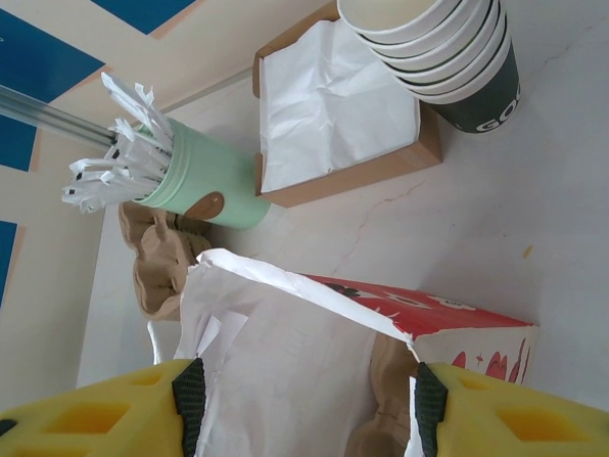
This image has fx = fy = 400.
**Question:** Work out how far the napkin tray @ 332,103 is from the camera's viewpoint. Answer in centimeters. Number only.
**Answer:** 44.3

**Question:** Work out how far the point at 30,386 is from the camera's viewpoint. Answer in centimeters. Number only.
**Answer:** 78.1

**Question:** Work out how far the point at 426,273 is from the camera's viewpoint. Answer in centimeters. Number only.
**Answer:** 38.7

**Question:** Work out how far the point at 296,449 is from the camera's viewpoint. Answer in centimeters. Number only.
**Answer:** 29.6

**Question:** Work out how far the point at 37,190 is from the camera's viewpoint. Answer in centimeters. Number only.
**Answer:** 82.5

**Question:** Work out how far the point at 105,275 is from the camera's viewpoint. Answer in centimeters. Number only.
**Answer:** 78.6

